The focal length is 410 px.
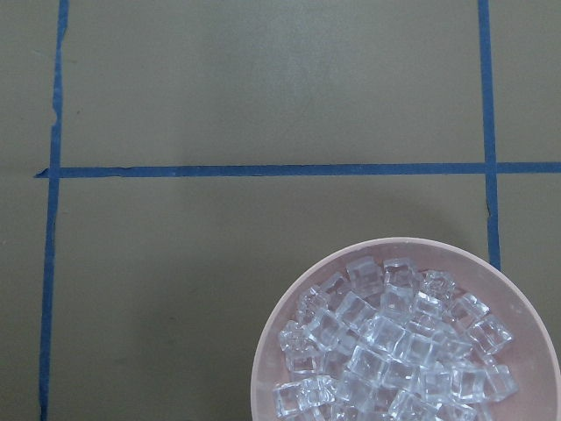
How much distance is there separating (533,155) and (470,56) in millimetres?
108

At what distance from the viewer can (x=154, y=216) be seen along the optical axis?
375 millimetres

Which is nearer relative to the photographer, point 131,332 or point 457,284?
point 457,284

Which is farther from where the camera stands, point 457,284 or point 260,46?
point 260,46

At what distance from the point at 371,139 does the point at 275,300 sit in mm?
172

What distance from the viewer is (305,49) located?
38.4 cm

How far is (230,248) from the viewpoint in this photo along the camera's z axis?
1.216ft

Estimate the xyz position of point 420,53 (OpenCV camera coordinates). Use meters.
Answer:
(0.130, -0.146, 0.380)

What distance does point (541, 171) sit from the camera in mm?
368

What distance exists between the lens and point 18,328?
1.215 ft

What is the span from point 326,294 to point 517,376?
0.150 metres

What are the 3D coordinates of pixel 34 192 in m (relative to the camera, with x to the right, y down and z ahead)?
(-0.232, -0.016, 0.380)

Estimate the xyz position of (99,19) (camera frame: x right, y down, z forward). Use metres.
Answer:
(-0.177, -0.184, 0.393)

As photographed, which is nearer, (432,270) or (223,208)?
(432,270)

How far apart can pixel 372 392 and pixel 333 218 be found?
0.480 ft

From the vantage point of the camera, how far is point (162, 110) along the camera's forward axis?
0.384 metres

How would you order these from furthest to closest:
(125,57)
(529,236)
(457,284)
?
(125,57) → (529,236) → (457,284)

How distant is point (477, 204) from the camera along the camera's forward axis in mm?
367

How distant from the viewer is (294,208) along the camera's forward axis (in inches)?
14.64

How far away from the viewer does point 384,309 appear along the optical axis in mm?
309

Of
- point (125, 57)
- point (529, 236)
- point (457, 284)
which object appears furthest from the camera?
point (125, 57)

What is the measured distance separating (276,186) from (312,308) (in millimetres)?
119

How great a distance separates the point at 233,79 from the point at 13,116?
214 mm
